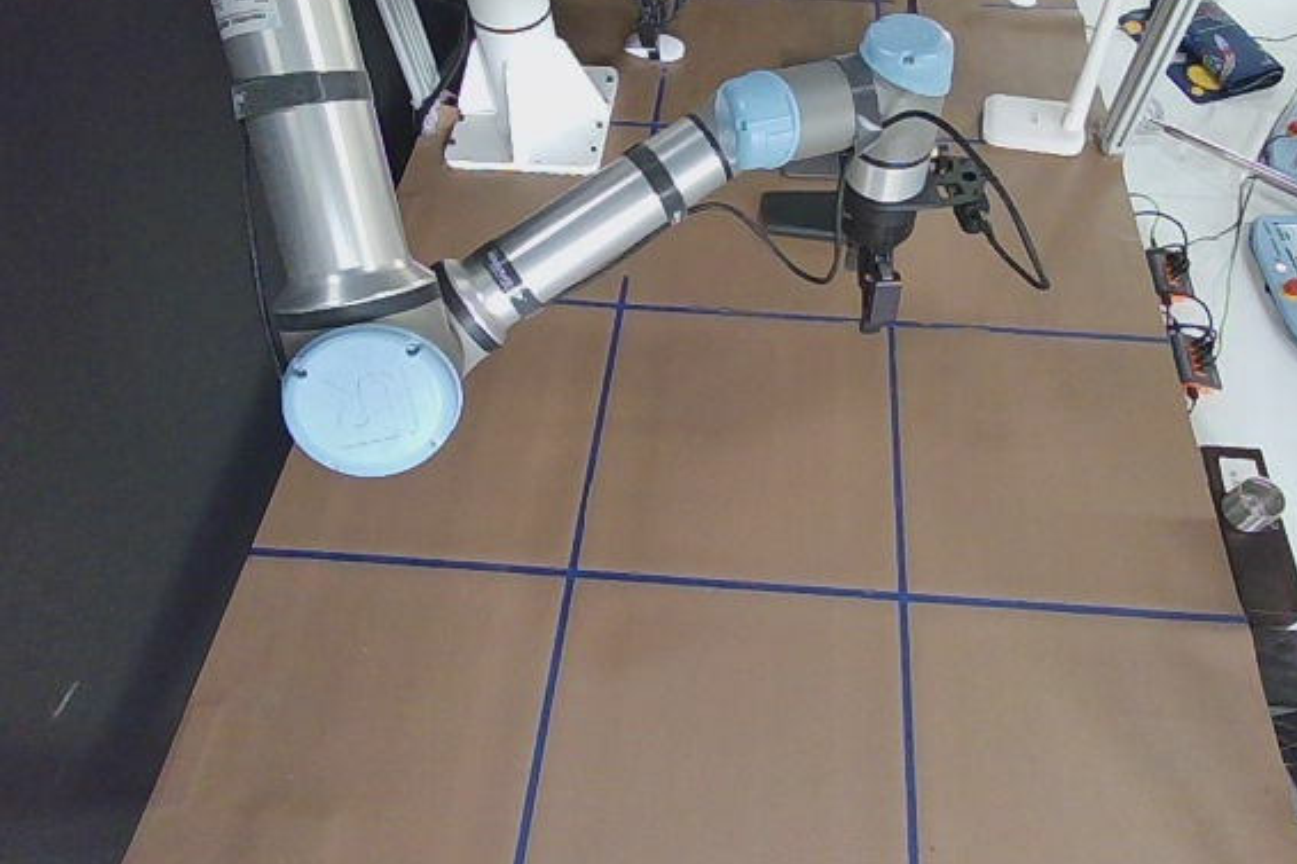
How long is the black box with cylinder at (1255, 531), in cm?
22.3
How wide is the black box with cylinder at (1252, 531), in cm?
9.4
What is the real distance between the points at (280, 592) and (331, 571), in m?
0.058
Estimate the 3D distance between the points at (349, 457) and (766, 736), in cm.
56.5
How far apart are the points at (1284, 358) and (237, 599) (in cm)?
151.5
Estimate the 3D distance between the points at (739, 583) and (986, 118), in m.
0.933
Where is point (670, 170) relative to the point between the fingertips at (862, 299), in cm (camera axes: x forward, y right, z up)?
-15.6, -20.0, 11.0
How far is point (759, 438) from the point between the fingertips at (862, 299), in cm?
28.5
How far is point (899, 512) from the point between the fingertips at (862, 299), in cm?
30.3
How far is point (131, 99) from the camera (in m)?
0.882
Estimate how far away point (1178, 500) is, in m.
1.078
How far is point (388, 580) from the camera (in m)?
1.016
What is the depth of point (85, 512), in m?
0.882
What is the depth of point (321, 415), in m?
0.585
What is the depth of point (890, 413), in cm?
115.2
